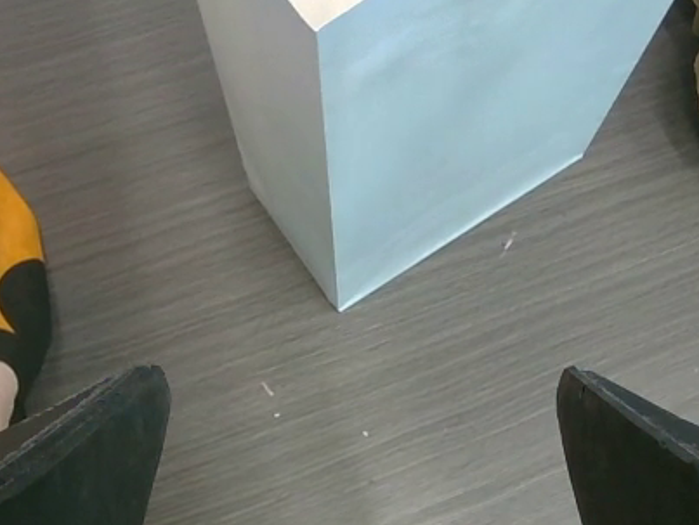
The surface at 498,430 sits 41.6 cm from the camera.
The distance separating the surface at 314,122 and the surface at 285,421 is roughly 22.8 cm.
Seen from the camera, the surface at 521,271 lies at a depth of 45.5 cm.
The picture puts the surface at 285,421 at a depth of 41.9 cm.
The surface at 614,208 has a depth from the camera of 47.2 cm.
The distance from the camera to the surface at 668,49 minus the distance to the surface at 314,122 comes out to 27.4 cm.
